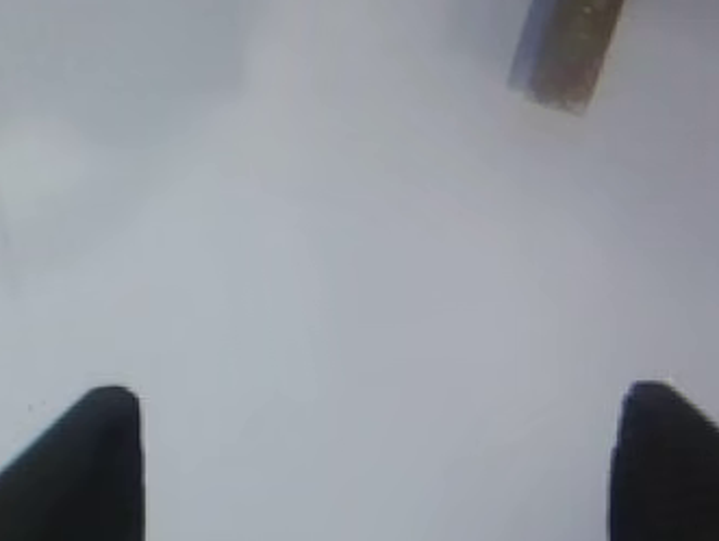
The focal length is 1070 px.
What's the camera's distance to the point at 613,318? About 26.0 cm
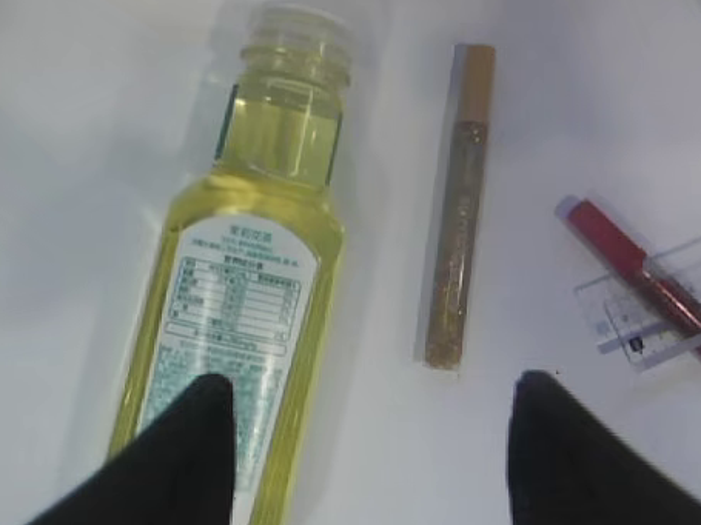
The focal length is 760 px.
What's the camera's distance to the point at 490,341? About 30.7 cm
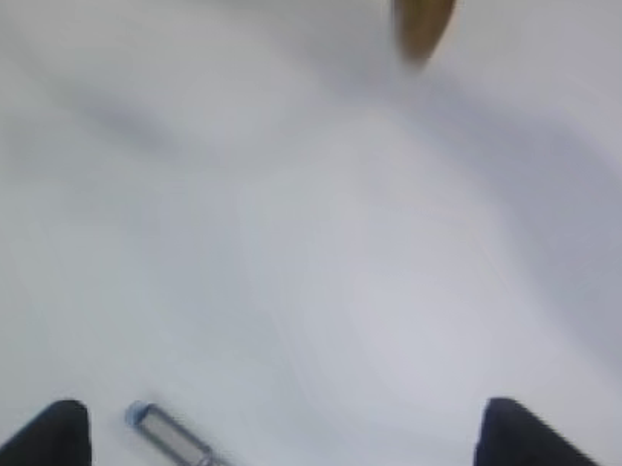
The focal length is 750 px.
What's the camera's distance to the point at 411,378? About 37.3 cm
